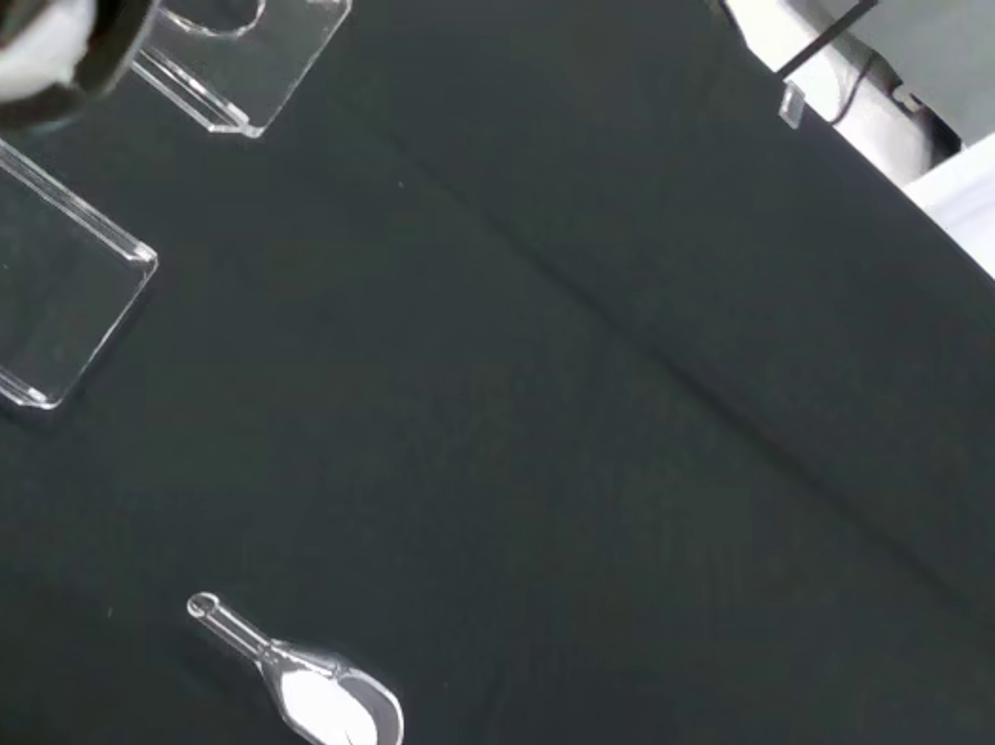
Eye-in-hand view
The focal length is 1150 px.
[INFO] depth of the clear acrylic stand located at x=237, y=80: 58.5 centimeters
